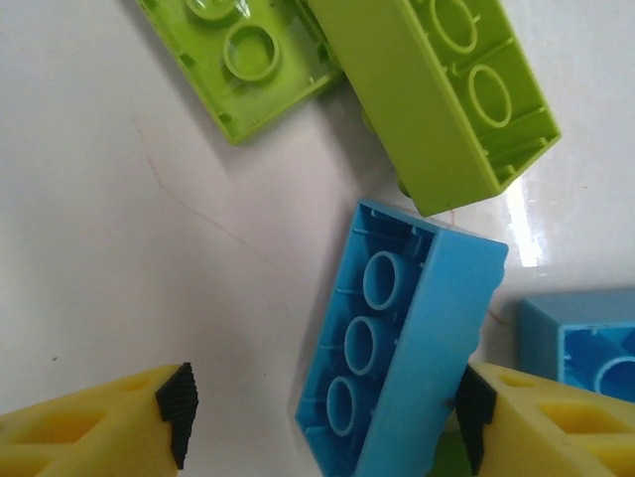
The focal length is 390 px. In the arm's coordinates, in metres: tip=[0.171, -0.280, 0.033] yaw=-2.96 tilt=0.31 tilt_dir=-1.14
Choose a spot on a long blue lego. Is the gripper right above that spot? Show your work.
Long blue lego: pixel (418, 280)
Spot straight below the gripper: (327, 365)
Gap right in the picture ≈ 0.021 m
Gap up in the picture ≈ 0.027 m
Picture right, in the arm's axes = (cos(yaw), sin(yaw)) = (cos(-2.96), sin(-2.96)) = (-0.984, -0.181)
Picture up, in the arm's axes = (-sin(yaw), cos(yaw)) = (0.181, -0.984)
Move = gap right × picture right + gap up × picture up = 0.021 × (-0.984, -0.181) + 0.027 × (0.181, -0.984) = (-0.016, -0.030) m
Target = tip + move = (0.171, -0.280) + (-0.016, -0.030) = (0.155, -0.310) m
Length of the move = √((-0.016)² + (-0.030)²) = 0.034 m
Lined up (within 0.02 m)? 0.034 ≥ 0.02, so no
